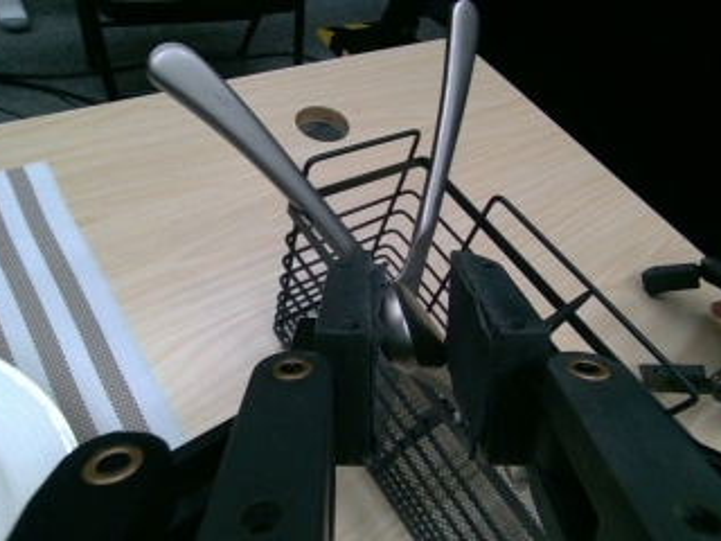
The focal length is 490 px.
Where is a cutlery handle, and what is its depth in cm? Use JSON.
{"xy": [183, 75], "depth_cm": 16.8}
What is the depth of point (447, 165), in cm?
23.2
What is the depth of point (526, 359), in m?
0.076
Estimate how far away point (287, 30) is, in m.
1.638
